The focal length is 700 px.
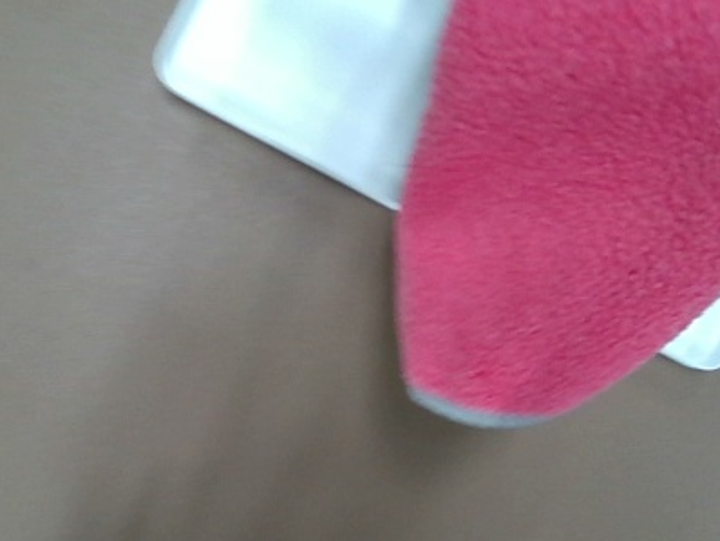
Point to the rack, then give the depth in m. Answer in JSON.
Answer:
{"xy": [310, 31], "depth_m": 0.255}

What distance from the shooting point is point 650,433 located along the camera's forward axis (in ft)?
0.922

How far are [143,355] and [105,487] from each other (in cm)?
4.9

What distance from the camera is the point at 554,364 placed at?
188 mm

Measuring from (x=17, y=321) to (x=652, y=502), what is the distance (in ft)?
0.818

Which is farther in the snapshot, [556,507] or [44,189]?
[556,507]

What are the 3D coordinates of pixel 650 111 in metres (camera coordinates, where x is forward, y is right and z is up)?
(0.160, 0.062, 0.034)

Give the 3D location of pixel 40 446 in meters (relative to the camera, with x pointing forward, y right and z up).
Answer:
(0.232, -0.112, -0.061)

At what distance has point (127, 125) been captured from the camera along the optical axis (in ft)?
0.798

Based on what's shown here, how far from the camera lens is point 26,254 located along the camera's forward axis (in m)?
0.234

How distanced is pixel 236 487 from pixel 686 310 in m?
0.157

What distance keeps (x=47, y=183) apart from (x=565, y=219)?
0.169 metres

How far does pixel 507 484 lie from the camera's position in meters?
0.268

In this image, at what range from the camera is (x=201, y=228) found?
0.810ft

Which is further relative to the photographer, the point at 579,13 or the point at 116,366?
the point at 116,366

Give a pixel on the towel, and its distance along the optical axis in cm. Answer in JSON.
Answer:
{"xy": [615, 149], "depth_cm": 16.8}

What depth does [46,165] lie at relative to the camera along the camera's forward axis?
0.237m

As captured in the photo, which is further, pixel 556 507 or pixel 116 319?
pixel 556 507

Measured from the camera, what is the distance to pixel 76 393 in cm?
23.5
